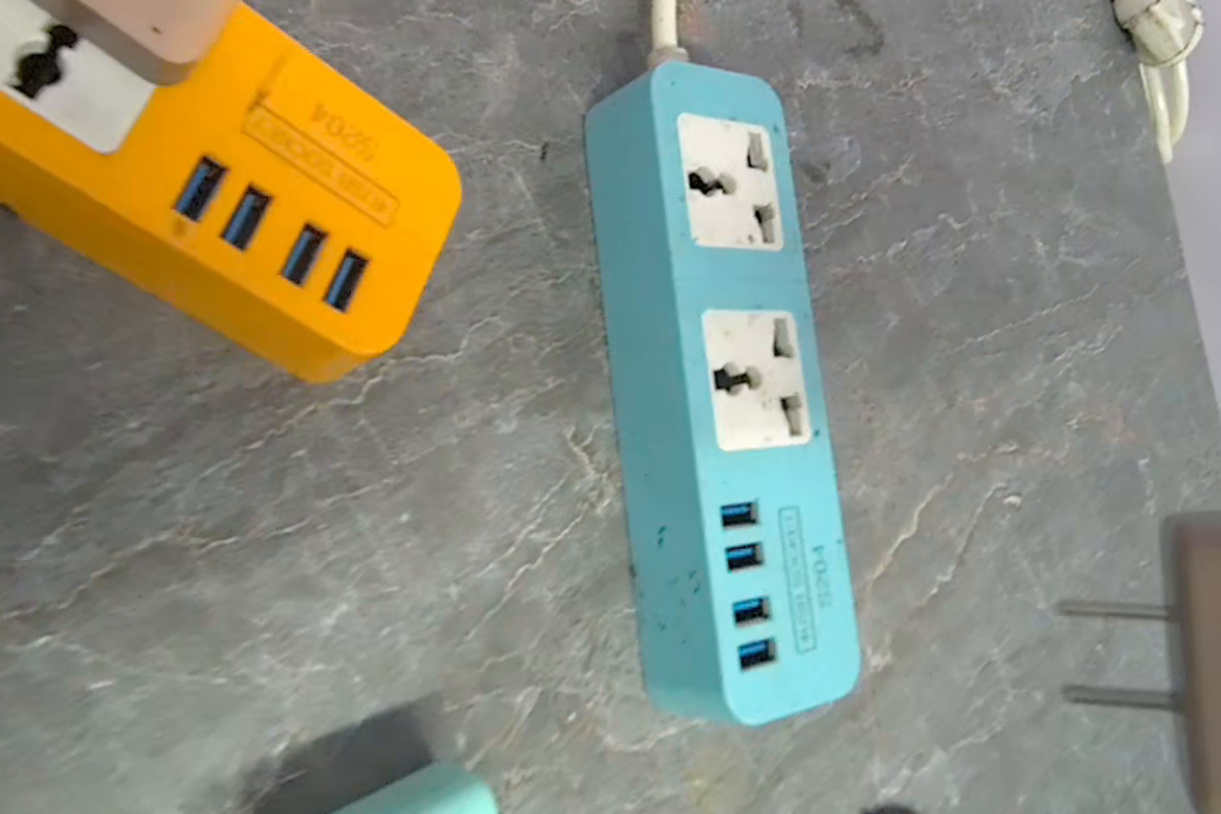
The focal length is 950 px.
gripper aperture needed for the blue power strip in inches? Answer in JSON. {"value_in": 2.2}
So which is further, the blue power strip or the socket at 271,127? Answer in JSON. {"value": "blue power strip"}
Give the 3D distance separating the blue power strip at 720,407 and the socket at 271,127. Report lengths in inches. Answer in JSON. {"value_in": 4.8}
